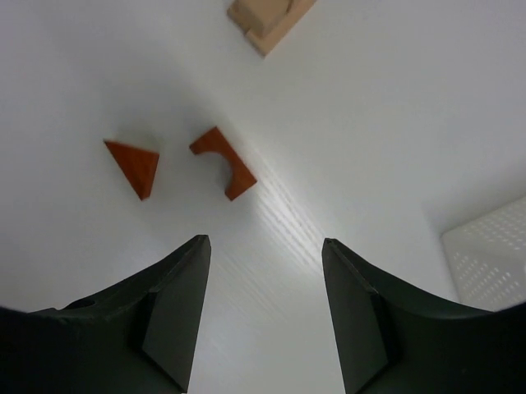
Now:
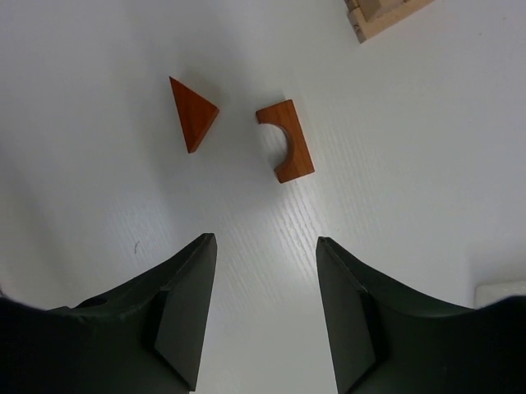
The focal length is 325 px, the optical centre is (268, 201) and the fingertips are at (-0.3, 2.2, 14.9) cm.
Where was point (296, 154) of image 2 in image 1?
[236, 171]
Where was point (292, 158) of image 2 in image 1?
[234, 175]
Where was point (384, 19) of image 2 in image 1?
[274, 33]
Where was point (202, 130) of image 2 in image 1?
[147, 176]
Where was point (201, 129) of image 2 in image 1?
[146, 176]
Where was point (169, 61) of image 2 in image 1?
[101, 126]
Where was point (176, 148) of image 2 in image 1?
[129, 199]
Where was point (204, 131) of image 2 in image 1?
[150, 177]
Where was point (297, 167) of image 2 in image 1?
[241, 182]
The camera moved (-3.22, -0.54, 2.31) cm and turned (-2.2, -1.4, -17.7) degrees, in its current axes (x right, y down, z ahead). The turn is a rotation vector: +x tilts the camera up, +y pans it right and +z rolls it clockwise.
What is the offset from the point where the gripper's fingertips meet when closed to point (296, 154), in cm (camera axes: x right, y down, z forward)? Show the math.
Same point in image 1: (236, 171)
Lens distortion: small
With the camera's turn undone = (236, 171) rotated by (2.2, 1.4, 17.7) degrees = (256, 151)
Shift in x = 256 - 296 = -40 px
Pixels from centre = 256 - 268 = -12 px
Depth = (focal length * move right - pixels from centre * move ahead) / shift = (325 * (-3.22) - (-12) * 2.31) / (-40) = (-1046.5 - (-27.72)) / (-40) = -1018.78 / (-40) = 25.5 cm
Right of the camera = (x - centre x) * depth / focal length = (296 - 268) * 25.5 / 325 = 2.2 cm
Down from the camera = (y - centre y) * depth / focal length = (154 - 201) * 25.5 / 325 = -3.7 cm
From the fingertips = (right, down, depth) - fingertips = (2.2, -3.7, 25.5) - (-0.3, 2.2, 14.9) = (2.5, -5.9, 10.6) cm
Between the fingers? no
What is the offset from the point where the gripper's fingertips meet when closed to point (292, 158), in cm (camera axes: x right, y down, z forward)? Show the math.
Same point in image 1: (234, 175)
Lens distortion: small
With the camera's turn undone = (234, 175) rotated by (2.2, 1.4, 17.7) degrees = (253, 155)
Shift in x = 253 - 292 = -39 px
Pixels from centre = 253 - 268 = -15 px
Depth = (focal length * move right - pixels from centre * move ahead) / shift = (325 * (-3.22) - (-15) * 2.31) / (-39) = (-1046.5 - (-34.65)) / (-39) = -1011.85 / (-39) = 25.9 cm
Right of the camera = (x - centre x) * depth / focal length = (292 - 268) * 25.9 / 325 = 1.9 cm
Down from the camera = (y - centre y) * depth / focal length = (158 - 201) * 25.9 / 325 = -3.4 cm
From the fingertips = (right, down, depth) - fingertips = (1.9, -3.4, 25.9) - (-0.3, 2.2, 14.9) = (2.2, -5.6, 11.0) cm
Between the fingers? no
